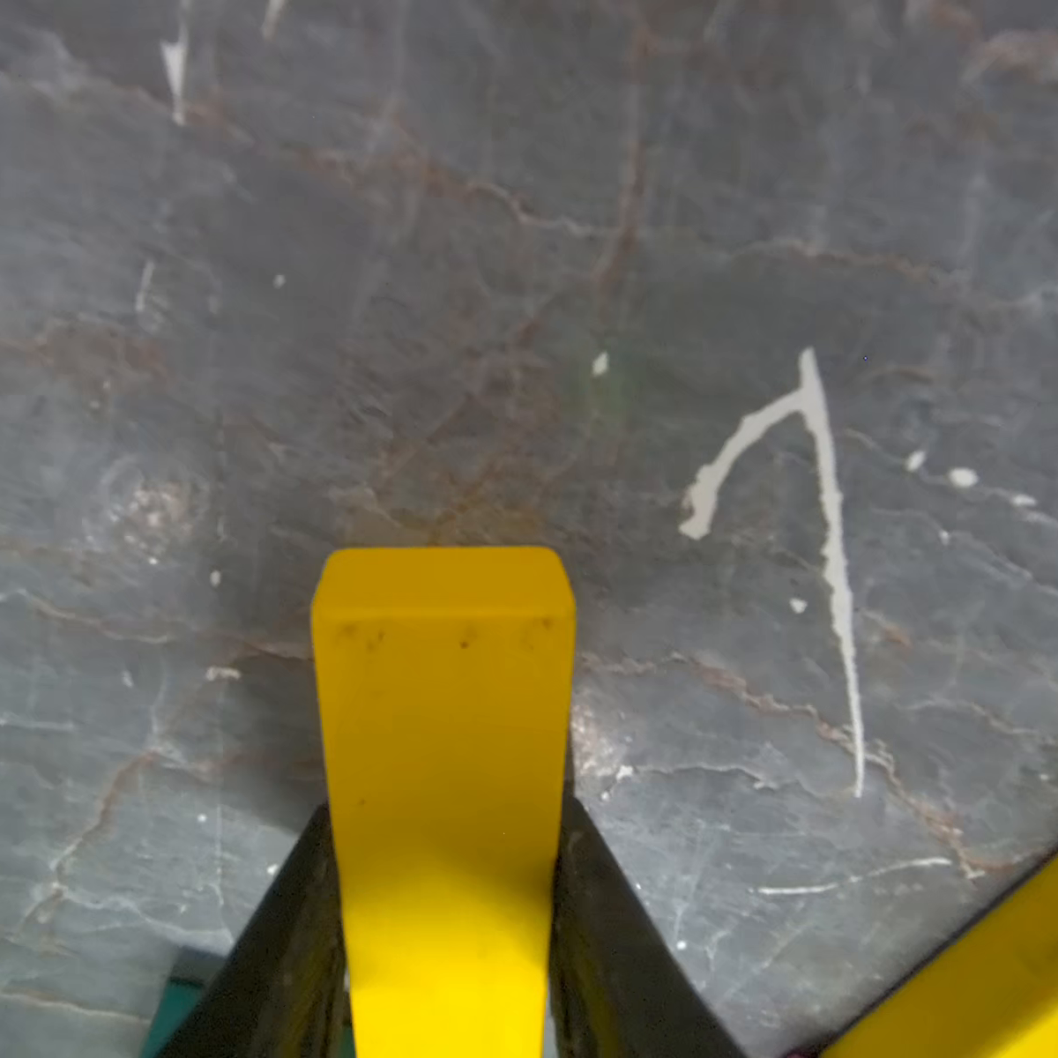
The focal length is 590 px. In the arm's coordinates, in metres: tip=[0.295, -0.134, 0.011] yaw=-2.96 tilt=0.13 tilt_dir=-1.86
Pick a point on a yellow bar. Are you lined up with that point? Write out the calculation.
Yellow bar: pixel (441, 697)
Going straight down, the gripper lands at: (447, 841)
Error right in the image: about -0.002 m
Error up in the image: about 0.039 m
Image right, in the arm's axes = (cos(yaw), sin(yaw)) = (cos(-2.96), sin(-2.96)) = (-0.984, -0.181)
Image up, in the arm's axes = (-sin(yaw), cos(yaw)) = (0.181, -0.984)
Move = error right * image right + error up * image up = -0.002 * (-0.984, -0.181) + 0.039 * (0.181, -0.984) = (0.009, -0.038) m
Goal = tip + move = (0.295, -0.134) + (0.009, -0.038) = (0.304, -0.172) m
Length of the move = sqrt(0.009^2 + (-0.038)^2) = 0.039 m
Lined up (within 0.02 m)? 0.039 >= 0.02, so no
